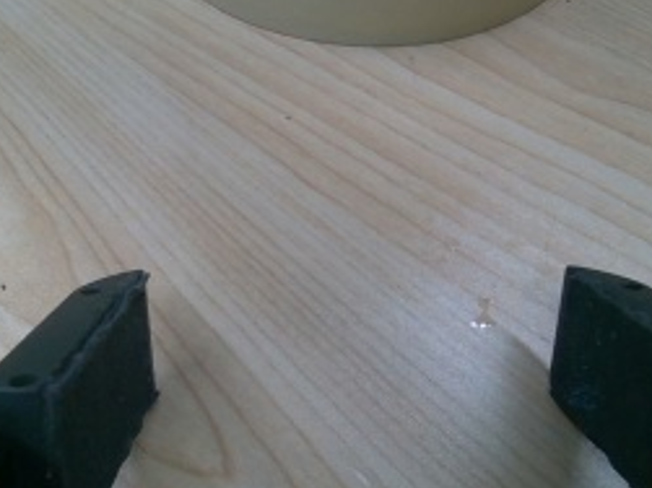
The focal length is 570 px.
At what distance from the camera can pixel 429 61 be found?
0.147m

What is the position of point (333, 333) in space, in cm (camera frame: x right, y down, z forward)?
(0.1, 1.7, 10.8)

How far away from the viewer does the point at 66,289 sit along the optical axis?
0.362 feet

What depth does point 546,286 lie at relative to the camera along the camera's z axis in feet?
0.375

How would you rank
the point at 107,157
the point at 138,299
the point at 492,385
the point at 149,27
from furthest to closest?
the point at 149,27
the point at 107,157
the point at 492,385
the point at 138,299

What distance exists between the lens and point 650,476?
69 mm

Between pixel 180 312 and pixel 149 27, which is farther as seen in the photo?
pixel 149 27

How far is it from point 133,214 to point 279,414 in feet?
0.177

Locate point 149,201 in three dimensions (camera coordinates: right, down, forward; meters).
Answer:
(-0.039, -0.009, 0.122)

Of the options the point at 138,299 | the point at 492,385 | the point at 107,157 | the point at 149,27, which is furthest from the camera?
the point at 149,27

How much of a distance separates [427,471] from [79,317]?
0.061 metres

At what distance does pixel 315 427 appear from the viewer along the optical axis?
98 millimetres

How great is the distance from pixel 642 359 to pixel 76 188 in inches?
4.40

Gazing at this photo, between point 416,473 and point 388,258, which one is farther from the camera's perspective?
point 388,258

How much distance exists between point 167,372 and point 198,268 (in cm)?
2.2

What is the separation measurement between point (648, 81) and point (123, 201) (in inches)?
5.14

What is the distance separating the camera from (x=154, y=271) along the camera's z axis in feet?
0.373

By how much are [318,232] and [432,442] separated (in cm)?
4.7

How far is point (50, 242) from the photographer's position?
11.6 centimetres

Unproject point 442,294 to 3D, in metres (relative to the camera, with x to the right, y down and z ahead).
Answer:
(0.023, 0.010, 0.113)

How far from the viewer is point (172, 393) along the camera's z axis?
100 millimetres

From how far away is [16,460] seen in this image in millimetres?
57

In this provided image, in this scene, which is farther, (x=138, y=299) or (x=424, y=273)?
(x=424, y=273)
